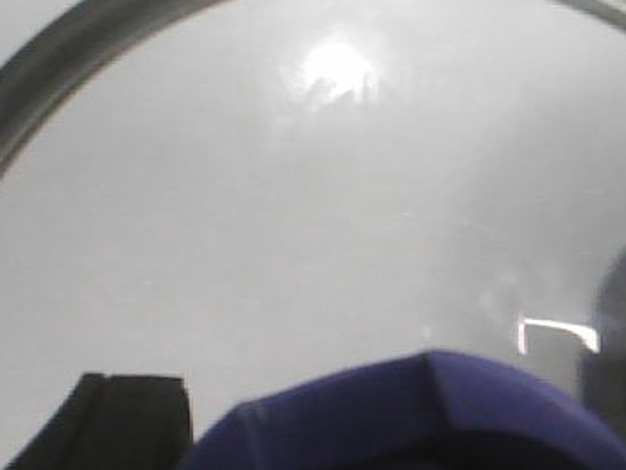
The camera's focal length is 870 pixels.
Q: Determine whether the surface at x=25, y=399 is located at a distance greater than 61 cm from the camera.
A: No.
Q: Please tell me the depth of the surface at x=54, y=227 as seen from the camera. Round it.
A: ~34 cm.
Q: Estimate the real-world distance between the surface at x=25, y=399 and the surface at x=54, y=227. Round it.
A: ~6 cm.
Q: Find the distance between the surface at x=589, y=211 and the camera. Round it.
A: ~31 cm.
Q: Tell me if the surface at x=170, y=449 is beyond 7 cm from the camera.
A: Yes.
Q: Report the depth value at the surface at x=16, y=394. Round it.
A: ~34 cm.
